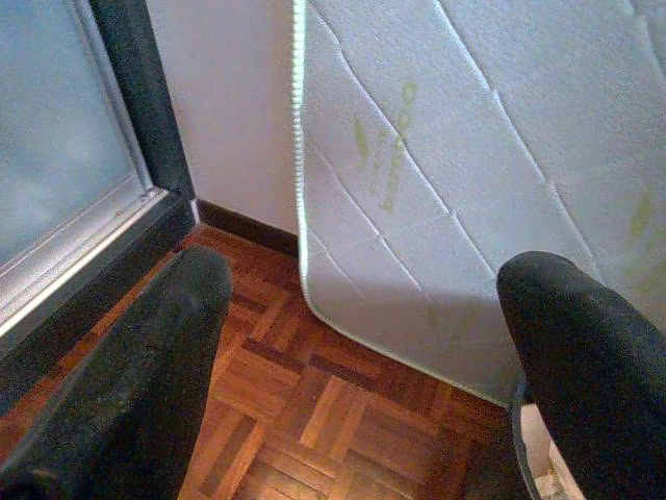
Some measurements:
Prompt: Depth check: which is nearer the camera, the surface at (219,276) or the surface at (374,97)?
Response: surface at (219,276)

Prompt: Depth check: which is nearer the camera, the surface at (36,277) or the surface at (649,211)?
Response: surface at (649,211)

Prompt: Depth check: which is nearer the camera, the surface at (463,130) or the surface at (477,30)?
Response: surface at (477,30)

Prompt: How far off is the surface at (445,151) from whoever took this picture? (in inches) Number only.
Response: 17

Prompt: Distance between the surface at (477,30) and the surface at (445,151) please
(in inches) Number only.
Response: 5

